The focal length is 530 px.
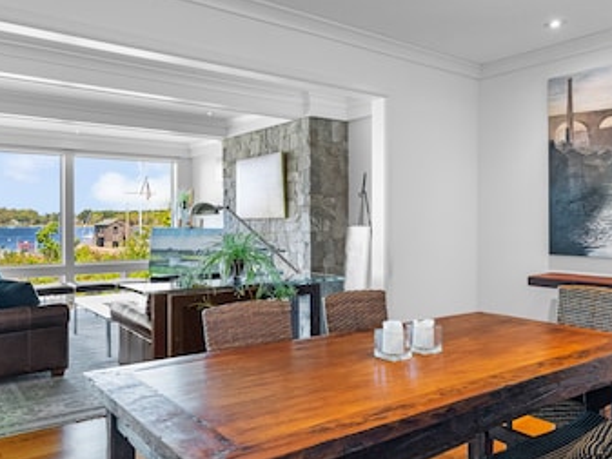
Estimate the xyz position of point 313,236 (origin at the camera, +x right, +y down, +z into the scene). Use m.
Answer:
(0.07, 0.08, 5.59)

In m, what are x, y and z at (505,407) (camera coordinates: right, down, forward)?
(0.67, 0.60, 1.83)

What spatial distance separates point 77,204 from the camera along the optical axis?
783 cm

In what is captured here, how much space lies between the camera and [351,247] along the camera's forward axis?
186 inches

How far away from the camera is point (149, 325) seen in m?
3.86

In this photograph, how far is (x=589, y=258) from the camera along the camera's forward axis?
4.09m

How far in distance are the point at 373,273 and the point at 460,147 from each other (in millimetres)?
1376

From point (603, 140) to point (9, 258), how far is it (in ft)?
24.0

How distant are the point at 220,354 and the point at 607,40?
143 inches

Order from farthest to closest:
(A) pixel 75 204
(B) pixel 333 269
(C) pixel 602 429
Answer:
(A) pixel 75 204, (B) pixel 333 269, (C) pixel 602 429

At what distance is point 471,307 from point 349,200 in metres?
1.73

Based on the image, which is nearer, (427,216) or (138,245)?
(427,216)

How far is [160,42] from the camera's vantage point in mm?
2903

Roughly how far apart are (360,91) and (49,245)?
18.8 ft

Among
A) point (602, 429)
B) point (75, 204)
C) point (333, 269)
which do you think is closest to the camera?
point (602, 429)

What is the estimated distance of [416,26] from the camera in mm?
3768

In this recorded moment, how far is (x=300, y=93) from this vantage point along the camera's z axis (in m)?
5.53

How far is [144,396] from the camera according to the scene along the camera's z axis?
5.33 ft

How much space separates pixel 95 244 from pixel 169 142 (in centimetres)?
199

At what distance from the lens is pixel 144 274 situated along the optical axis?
8.54 m

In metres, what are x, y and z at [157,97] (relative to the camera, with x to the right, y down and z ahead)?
(-1.35, -1.20, 4.70)

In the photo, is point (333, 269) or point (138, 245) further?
point (138, 245)

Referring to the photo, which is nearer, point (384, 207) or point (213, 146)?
point (384, 207)
